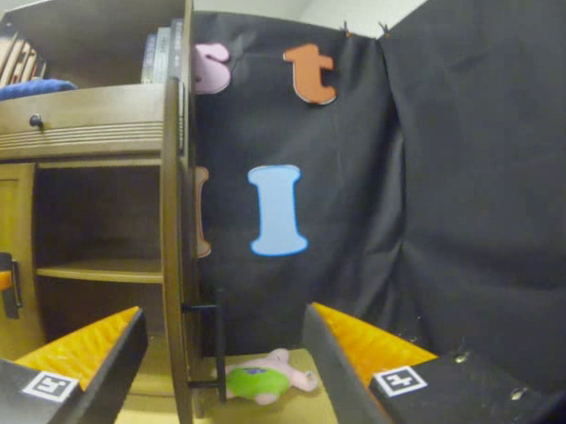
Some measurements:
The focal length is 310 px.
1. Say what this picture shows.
A wrist-camera view of a wooden cabinet next to a black cloth backdrop with colored letters on it, with a soft toy lying at the bottom.
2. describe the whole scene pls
A wooden cabinet with open shelves, a drawer and some books on top stands on the left. Next to it hangs a black sheet with large letter shapes in pink, orange, brown and blue. A pink and green soft toy lies below, and two gripper fingers with orange parts reach in from the bottom.
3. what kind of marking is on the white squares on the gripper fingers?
black blocky fiducial-style marker
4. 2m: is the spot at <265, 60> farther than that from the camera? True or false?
false
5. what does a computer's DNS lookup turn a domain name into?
an IP address
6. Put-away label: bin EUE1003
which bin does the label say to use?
The label says to use bin EUE1003.
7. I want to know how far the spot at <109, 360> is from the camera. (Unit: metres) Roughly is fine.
0.08m
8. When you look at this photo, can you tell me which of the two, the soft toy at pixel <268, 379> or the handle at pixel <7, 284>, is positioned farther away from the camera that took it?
the soft toy
